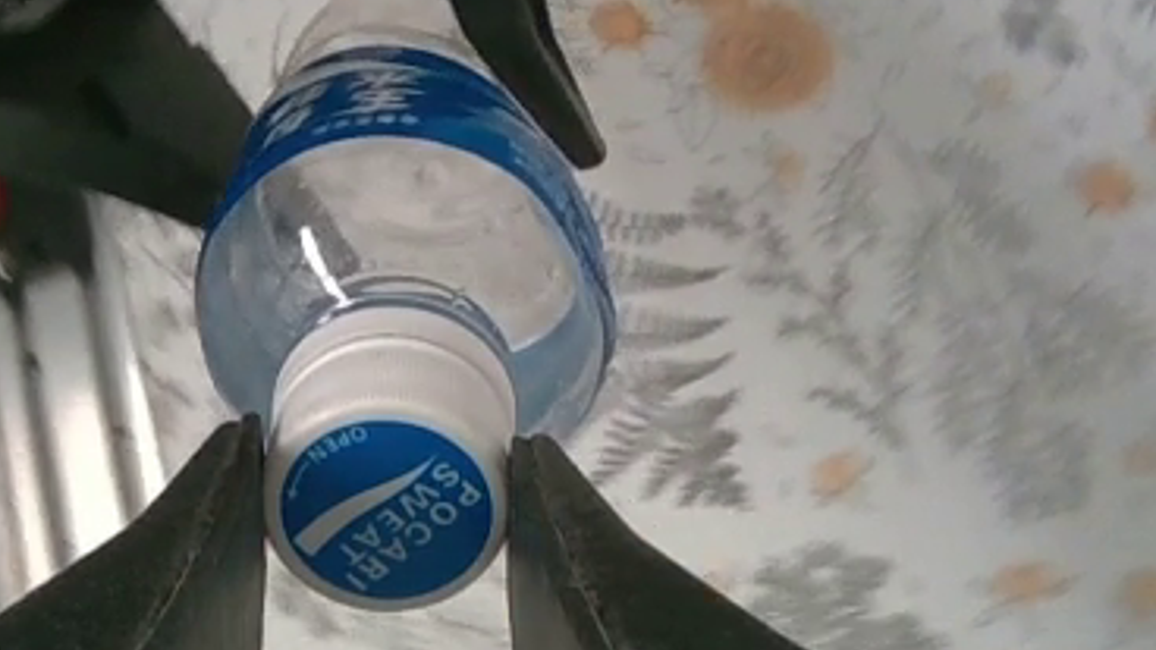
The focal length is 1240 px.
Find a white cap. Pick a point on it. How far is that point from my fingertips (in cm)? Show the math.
Where the fingertips would meet: at (393, 455), depth ≈ 14.9 cm
White cap: at (391, 412), depth ≈ 13.6 cm
Ahead = object depth − fingertip depth = 13.6 − 14.9 = -1.3 cm
Right of the fingertips ≈ 0.0 cm
Down from the fingertips ≈ -0.6 cm
Total distance = √(ahead² + right² + down²) = √((-1.3)² + 0.0² + (-0.6)²) = 1.4 cm
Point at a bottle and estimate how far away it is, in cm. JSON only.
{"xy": [406, 293], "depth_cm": 15.7}
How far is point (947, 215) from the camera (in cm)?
41.7
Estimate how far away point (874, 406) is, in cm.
40.2
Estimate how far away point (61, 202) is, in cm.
48.7
